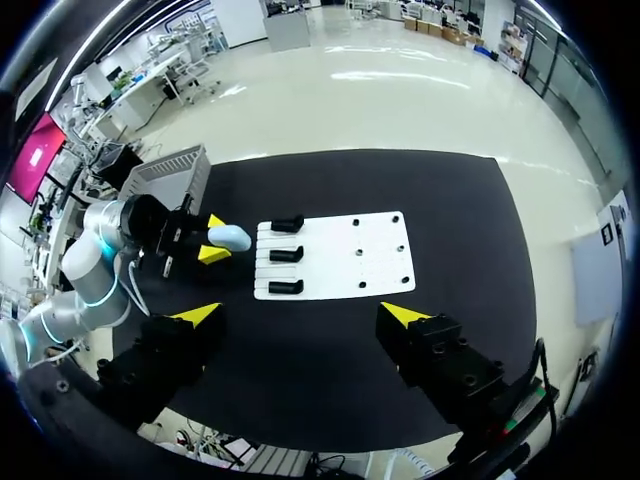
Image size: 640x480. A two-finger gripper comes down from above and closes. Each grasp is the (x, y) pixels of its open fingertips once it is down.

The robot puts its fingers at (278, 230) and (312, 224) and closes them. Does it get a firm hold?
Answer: No

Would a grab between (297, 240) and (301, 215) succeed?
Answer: Yes

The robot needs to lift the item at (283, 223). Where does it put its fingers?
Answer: [[269, 231], [309, 224]]

